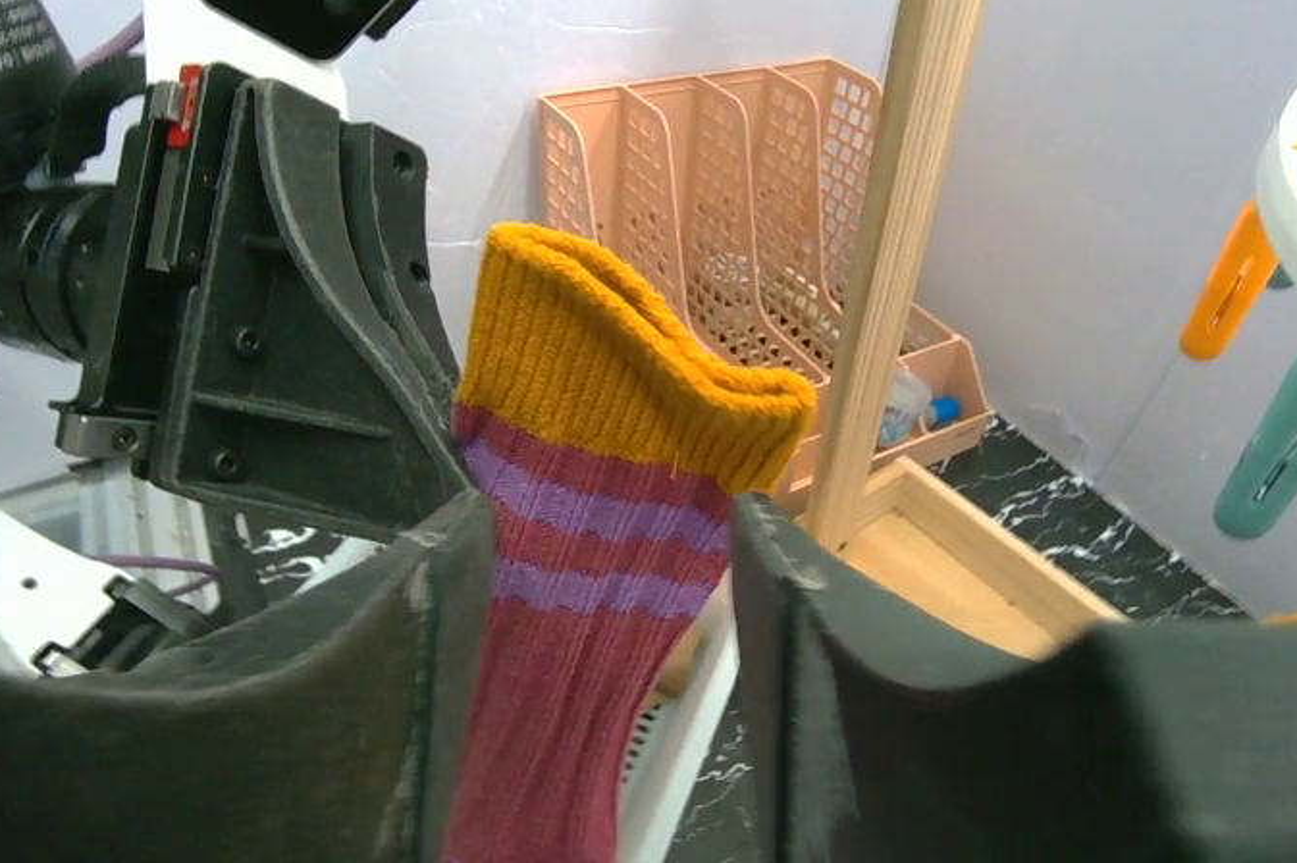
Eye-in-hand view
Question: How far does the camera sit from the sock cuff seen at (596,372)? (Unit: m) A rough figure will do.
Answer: 0.16 m

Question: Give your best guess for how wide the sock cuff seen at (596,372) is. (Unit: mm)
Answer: 33 mm

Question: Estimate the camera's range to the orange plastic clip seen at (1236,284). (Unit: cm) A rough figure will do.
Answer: 28 cm

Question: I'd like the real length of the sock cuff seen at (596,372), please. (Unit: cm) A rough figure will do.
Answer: 7 cm

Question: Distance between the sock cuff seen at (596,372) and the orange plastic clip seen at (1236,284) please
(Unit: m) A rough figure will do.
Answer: 0.24 m

